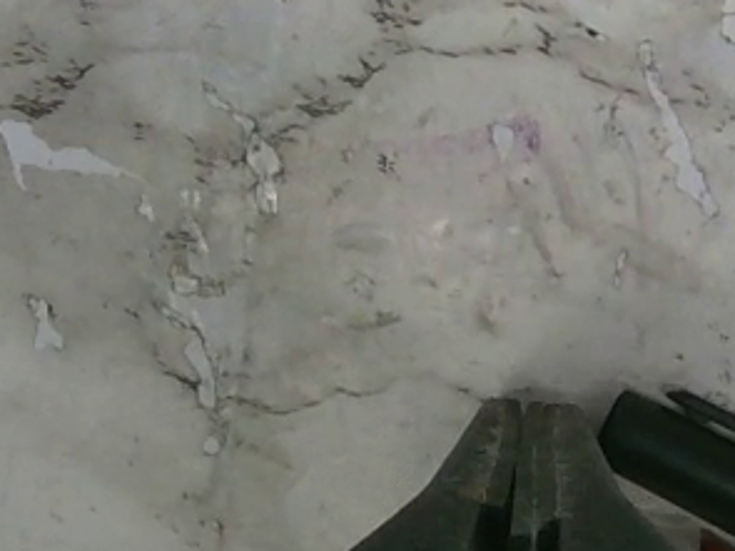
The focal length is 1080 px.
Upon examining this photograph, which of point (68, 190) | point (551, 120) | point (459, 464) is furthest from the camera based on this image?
point (68, 190)

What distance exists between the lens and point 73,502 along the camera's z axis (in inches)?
6.94

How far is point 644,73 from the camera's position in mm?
133

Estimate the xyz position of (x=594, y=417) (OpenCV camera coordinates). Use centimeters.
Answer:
(3.2, 2.0, 14.7)

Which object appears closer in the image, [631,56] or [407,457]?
[631,56]

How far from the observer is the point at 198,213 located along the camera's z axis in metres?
0.157

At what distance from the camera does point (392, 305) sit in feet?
0.498

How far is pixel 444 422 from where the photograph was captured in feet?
0.505

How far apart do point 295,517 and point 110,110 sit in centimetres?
6.4

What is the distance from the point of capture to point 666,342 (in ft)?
0.463

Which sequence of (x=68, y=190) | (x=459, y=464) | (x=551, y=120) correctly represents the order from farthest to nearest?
(x=68, y=190) → (x=551, y=120) → (x=459, y=464)

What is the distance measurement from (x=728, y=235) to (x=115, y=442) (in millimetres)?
96

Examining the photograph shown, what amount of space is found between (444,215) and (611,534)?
0.063 meters

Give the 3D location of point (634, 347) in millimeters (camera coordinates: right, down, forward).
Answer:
(36, 10, 143)

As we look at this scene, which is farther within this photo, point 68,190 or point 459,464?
point 68,190

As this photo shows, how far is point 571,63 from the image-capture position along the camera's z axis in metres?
0.136

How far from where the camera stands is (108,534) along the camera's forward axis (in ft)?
0.577

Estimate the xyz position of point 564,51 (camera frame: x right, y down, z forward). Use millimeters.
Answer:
(25, -29, 136)

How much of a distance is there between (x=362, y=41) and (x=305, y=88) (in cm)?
1.0

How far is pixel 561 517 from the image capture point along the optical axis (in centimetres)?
9.7

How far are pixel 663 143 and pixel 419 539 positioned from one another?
65 mm

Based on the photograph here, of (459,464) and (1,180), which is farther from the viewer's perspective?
(1,180)
